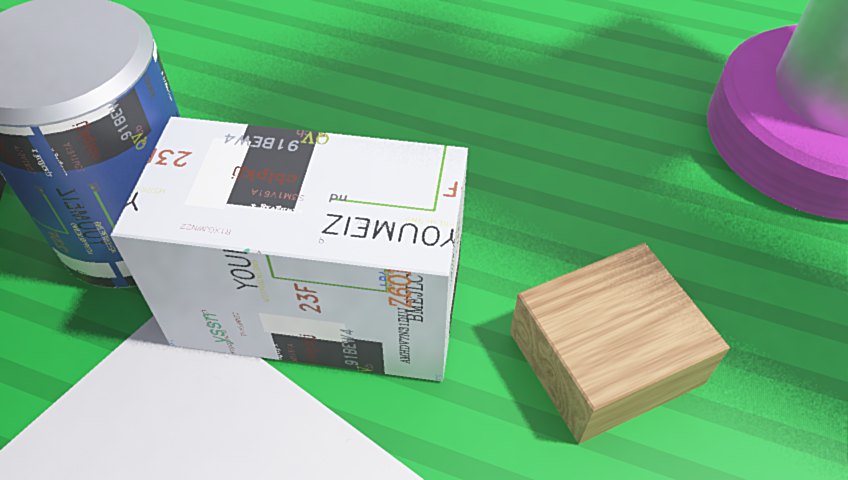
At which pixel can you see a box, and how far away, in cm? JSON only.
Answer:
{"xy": [299, 245], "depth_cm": 25.5}

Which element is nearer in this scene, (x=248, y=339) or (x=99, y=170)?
(x=99, y=170)

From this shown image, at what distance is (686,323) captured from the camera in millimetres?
293

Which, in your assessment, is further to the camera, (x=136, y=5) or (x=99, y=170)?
(x=136, y=5)

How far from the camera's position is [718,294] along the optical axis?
34.1 centimetres

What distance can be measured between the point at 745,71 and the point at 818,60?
0.045 m

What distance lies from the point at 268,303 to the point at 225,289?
0.017 m

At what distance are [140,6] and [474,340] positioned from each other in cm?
31.7

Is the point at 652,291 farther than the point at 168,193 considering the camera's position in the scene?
Yes

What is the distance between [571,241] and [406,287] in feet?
0.422

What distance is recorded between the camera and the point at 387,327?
11.10 inches

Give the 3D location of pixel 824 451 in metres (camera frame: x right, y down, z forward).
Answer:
(0.160, 0.085, 0.296)

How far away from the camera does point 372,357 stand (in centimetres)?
30.3

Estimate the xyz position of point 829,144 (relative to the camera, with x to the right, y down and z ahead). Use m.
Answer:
(0.193, -0.045, 0.351)

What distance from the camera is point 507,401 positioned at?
308mm

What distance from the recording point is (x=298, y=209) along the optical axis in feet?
0.870

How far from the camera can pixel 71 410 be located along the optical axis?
0.303 m

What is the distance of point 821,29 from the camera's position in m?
0.335

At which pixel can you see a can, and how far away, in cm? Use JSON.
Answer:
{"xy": [79, 123], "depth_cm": 26.1}
